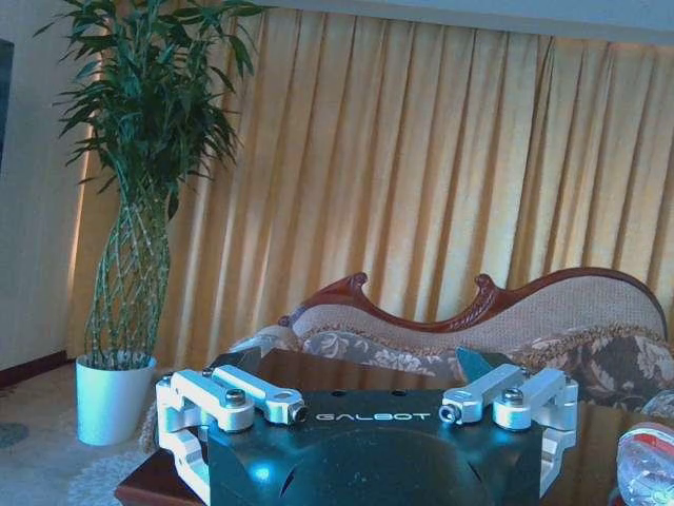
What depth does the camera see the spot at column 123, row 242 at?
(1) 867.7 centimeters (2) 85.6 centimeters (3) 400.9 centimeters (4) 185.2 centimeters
4

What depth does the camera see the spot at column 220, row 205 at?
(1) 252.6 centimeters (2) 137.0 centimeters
1

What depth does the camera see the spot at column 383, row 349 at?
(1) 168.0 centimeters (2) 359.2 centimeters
1

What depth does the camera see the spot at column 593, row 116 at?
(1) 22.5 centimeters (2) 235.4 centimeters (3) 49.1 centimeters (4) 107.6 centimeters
2

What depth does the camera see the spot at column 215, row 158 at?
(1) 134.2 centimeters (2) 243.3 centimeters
2

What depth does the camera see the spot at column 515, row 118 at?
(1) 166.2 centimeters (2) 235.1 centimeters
2

